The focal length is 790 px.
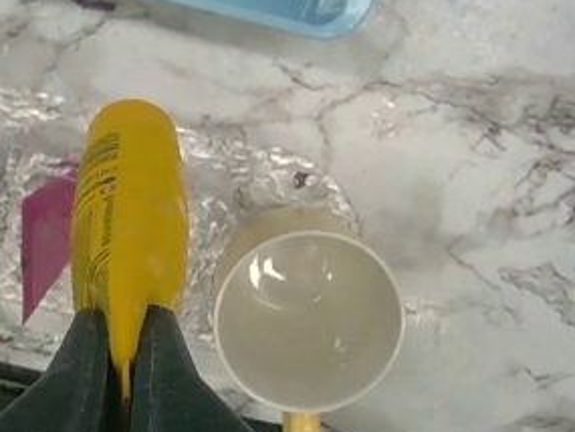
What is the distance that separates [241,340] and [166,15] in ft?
0.567

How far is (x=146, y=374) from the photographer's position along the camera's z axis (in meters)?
0.105

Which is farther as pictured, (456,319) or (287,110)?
(456,319)

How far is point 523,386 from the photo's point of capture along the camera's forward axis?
468 mm

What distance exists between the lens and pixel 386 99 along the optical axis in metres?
0.430

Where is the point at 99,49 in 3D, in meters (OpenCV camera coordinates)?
(-0.099, -0.088, 0.409)

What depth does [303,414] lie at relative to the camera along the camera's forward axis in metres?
0.353

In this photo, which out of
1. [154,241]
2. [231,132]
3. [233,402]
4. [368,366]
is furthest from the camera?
[233,402]

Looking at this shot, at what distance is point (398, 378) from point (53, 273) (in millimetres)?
236

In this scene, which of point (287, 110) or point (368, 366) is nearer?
point (368, 366)

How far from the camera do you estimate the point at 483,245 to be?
1.477 feet

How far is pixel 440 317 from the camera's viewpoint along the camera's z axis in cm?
45.5

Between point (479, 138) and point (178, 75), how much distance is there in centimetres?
16.3

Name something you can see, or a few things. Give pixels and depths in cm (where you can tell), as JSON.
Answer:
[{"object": "clear tray", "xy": [210, 168]}, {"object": "pale yellow mug", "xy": [307, 319], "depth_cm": 43.0}, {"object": "pink toothpaste", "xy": [47, 239], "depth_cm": 28.2}, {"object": "yellow toothpaste", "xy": [130, 208], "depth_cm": 17.8}]

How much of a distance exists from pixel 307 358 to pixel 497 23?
0.199 meters

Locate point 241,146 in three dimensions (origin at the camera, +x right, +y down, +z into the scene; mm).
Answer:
(-26, -37, 426)

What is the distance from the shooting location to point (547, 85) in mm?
437

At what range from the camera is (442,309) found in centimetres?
45.5
